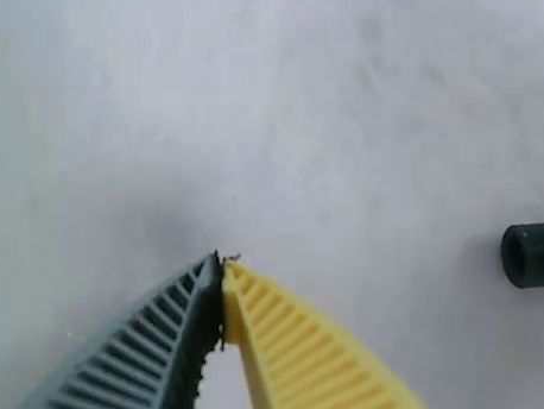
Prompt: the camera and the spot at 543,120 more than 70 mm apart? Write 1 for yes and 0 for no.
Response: 1

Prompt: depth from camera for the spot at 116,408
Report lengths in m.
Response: 0.08 m

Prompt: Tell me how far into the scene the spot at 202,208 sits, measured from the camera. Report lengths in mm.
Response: 171 mm

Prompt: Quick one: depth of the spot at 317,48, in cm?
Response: 19 cm

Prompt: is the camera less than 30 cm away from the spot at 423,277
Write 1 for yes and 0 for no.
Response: 1

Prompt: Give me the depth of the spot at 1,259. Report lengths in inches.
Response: 7 in

